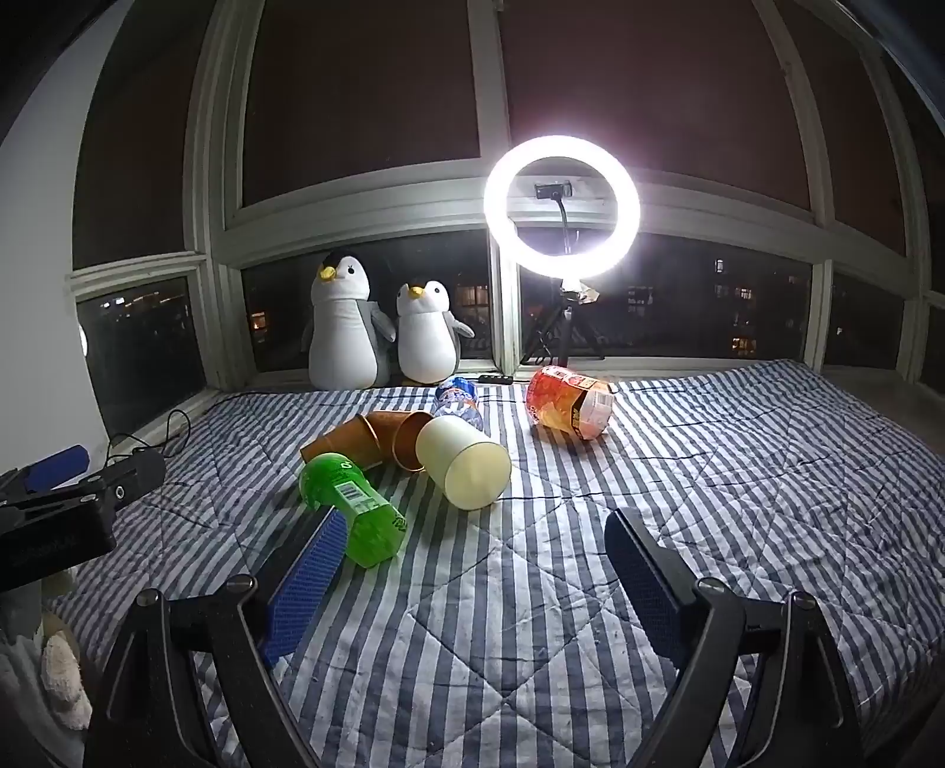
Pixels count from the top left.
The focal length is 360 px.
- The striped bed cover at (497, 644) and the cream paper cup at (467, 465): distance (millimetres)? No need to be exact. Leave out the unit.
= 168
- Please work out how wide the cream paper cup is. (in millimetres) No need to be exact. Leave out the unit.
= 67
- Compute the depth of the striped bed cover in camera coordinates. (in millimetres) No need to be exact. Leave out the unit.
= 213
